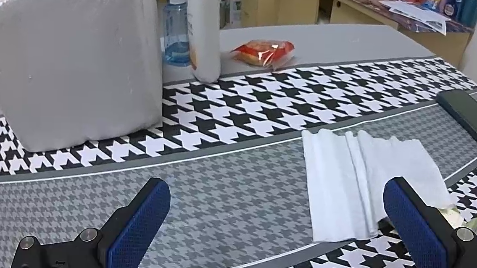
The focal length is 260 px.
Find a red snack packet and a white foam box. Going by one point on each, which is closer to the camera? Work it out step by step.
Red snack packet: at (264, 53), depth ≈ 34.7 cm
White foam box: at (72, 55), depth ≈ 15.6 cm
Compare the depths: 15.6 < 34.7
Answer: white foam box
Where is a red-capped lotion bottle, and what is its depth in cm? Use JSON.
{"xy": [203, 13], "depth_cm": 26.2}
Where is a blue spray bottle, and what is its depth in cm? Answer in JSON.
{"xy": [175, 30], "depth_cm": 32.2}
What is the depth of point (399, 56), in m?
0.444
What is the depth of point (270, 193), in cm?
19.7
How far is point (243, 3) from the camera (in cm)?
198.1
